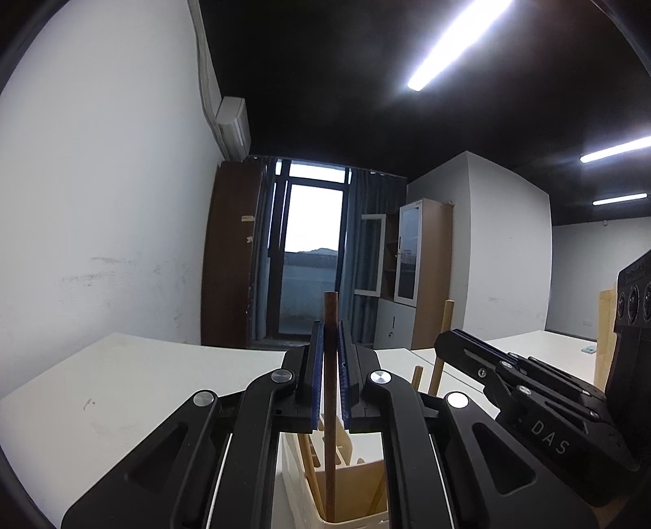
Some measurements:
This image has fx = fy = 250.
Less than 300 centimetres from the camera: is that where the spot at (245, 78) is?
Yes.

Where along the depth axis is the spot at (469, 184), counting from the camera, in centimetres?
207.1 centimetres.

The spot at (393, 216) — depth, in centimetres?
285.4 centimetres.

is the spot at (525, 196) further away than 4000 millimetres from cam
No.

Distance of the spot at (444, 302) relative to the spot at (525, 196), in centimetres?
169.9 centimetres.

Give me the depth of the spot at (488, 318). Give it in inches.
83.5 inches.

